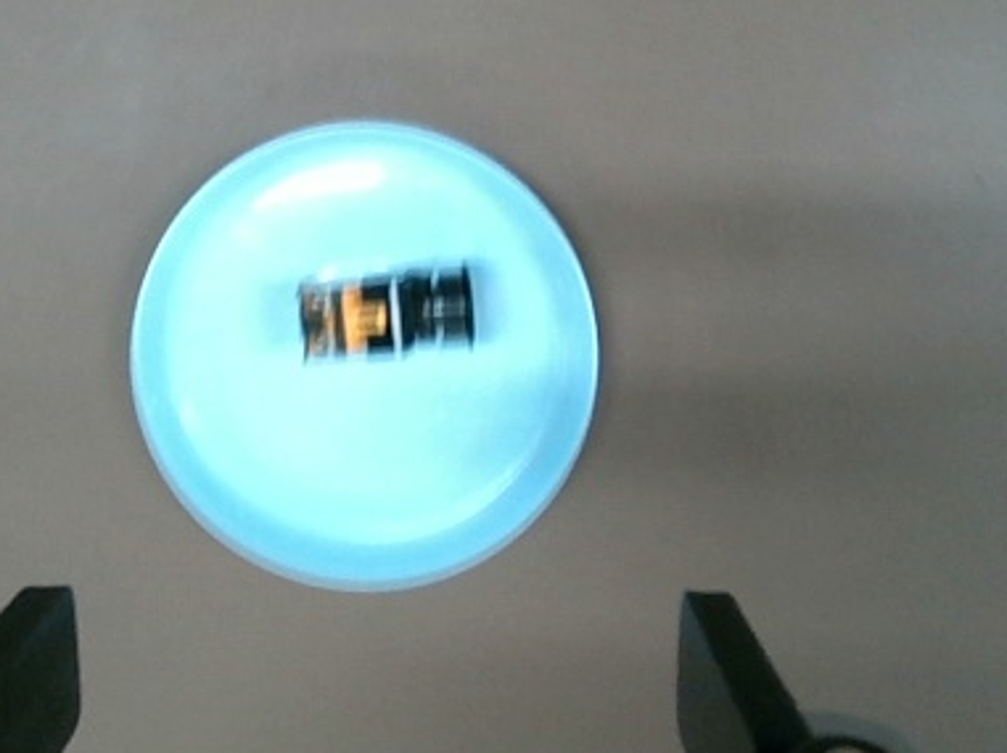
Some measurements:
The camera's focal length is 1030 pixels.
Input: the light blue plate, width
No need to be exact.
Output: 19 cm
Input: Along the viewing direction, how far away is the light blue plate? No need to be exact.
Output: 42 cm
